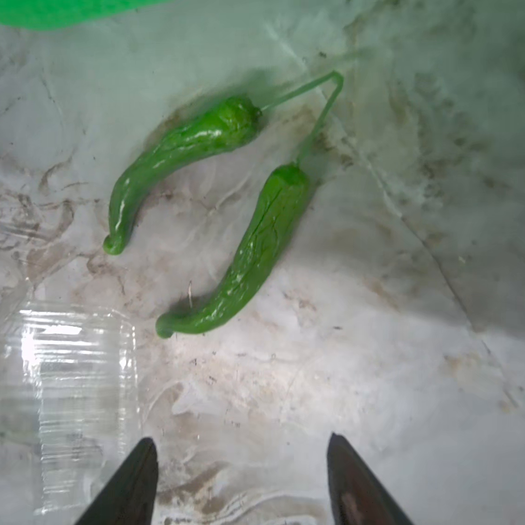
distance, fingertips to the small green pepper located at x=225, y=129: 4 inches
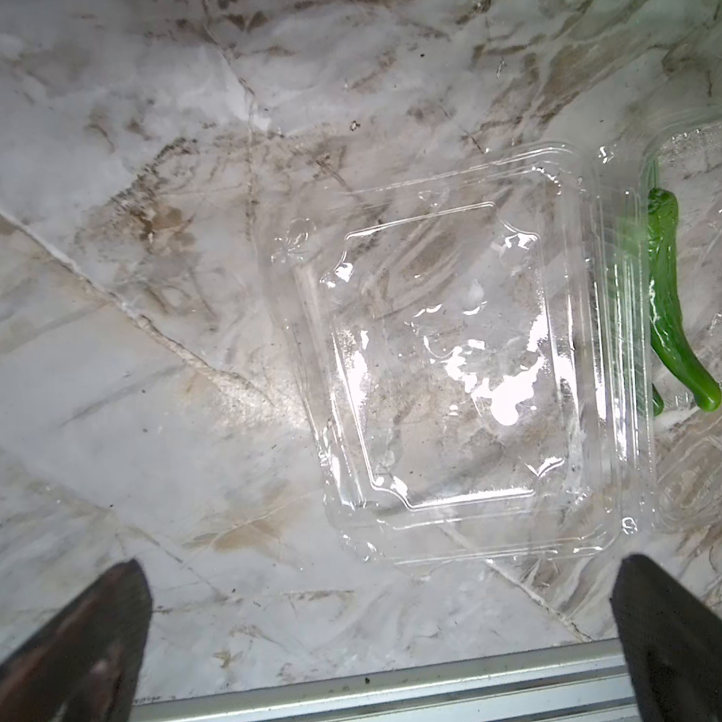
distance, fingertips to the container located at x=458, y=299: 6 inches
